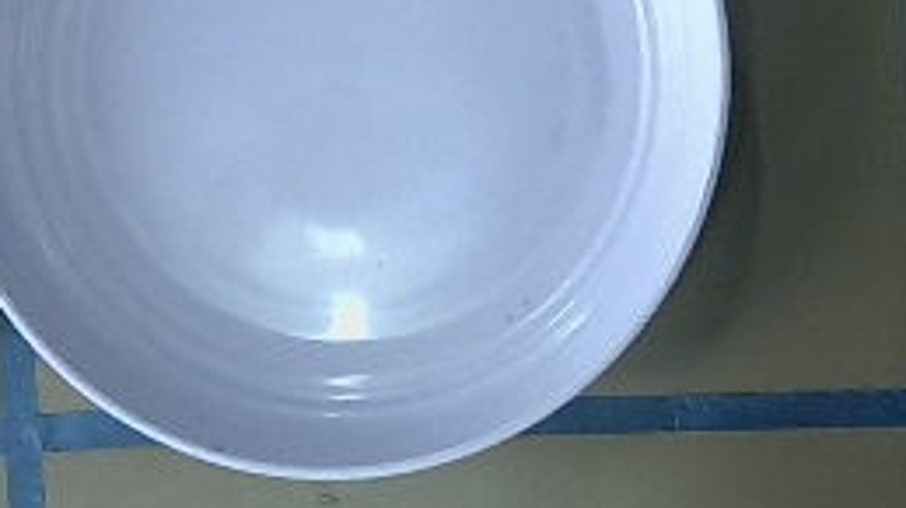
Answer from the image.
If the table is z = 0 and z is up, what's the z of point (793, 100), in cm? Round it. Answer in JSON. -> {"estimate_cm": 0}
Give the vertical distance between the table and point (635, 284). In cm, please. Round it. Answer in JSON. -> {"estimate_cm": 2}
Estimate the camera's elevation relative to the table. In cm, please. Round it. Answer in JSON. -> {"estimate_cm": 42}
